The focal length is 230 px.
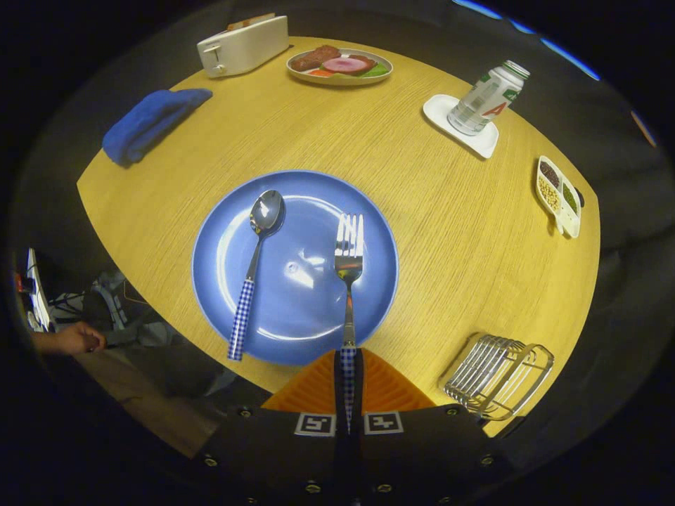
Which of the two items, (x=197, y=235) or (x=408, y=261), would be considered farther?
(x=408, y=261)

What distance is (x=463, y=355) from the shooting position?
0.21 meters

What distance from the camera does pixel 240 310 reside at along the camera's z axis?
0.19 m

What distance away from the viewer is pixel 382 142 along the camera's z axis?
27.5 centimetres

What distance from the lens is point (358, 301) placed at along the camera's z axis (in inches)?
8.66

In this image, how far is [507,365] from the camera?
8.61 inches

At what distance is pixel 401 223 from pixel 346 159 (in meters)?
0.11

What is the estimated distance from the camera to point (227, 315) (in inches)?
8.05

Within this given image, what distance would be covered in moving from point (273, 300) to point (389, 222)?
0.15 metres

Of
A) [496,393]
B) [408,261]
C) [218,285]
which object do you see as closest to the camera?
[496,393]

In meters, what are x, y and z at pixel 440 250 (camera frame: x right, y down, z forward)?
(0.119, -0.004, 0.248)

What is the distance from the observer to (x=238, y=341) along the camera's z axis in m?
0.18

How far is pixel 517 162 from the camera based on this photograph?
11.63 inches

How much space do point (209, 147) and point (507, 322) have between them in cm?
49.8

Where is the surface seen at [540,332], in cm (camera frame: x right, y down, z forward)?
(31.8, 14.0, 23.5)

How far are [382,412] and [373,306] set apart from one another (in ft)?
0.49

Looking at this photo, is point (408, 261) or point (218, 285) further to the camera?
point (408, 261)
